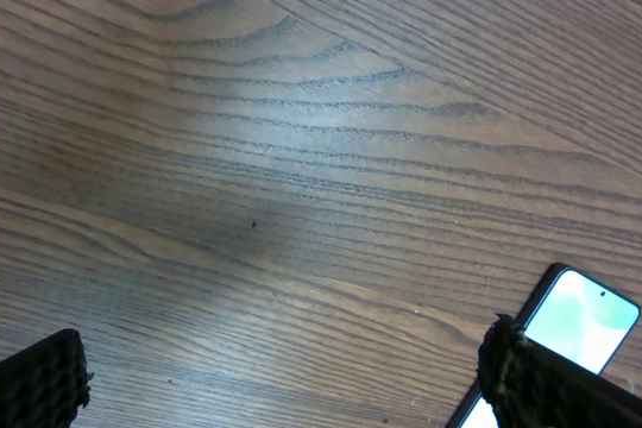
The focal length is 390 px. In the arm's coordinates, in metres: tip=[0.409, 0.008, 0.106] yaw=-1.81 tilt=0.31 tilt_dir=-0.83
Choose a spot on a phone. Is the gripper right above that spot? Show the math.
Phone: at (584, 314)
Where the gripper would land: (235, 236)
Offset right in the image ≈ 0.222 m
Offset up in the image ≈ -0.056 m
Image right, in the arm's axes = (cos(yaw), sin(yaw)) = (cos(-1.81), sin(-1.81)) = (-0.237, -0.972)
Image up, in the arm's axes = (-sin(yaw), cos(yaw)) = (0.972, -0.237)
Move = offset right * image right + offset up * image up = 0.222 * (-0.237, -0.972) + (-0.056) * (0.972, -0.237) = (-0.107, -0.203) m
Goal = tip + move = (0.409, 0.008) + (-0.107, -0.203) = (0.302, -0.195) m
Distance to move = sqrt((-0.107)^2 + (-0.203)^2) = 0.229 m
Lined up (within 0.02 m)? 0.229 >= 0.02, so no
